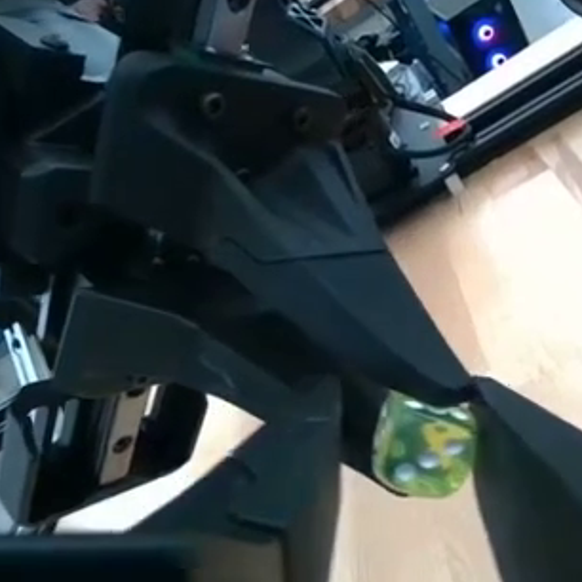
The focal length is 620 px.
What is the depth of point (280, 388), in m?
0.117
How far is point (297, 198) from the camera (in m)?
0.118
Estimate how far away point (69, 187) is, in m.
0.123
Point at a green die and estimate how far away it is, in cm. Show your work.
Position in the image: (425, 444)
Edges: (374, 438), (473, 458)
Apparent span = √((473 − 374)² + (458 − 438)²) = 101 px
Actual span ≈ 1.6 cm
Depth = focal length × actual span ÷ apparent span = 620 × 1.6 ÷ 101 = 9.8 cm
